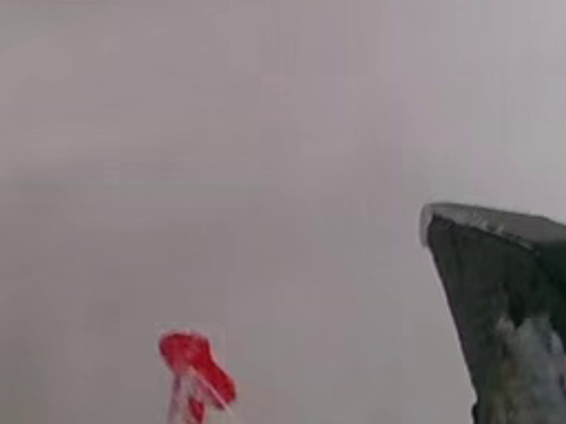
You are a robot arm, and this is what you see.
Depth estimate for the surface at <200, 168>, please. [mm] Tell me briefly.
The estimated depth of the surface at <200, 168> from the camera is 136 mm.
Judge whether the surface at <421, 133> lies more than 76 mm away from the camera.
Yep
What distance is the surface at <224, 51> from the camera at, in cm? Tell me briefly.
The estimated depth of the surface at <224, 51> from the camera is 14.2 cm.
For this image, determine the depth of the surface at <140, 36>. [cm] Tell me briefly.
The range from the camera to the surface at <140, 36> is 13.6 cm.
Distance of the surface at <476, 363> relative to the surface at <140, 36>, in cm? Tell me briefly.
As the crow flies, the surface at <140, 36> to the surface at <476, 363> is 7.3 cm.
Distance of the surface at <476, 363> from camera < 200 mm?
Yep
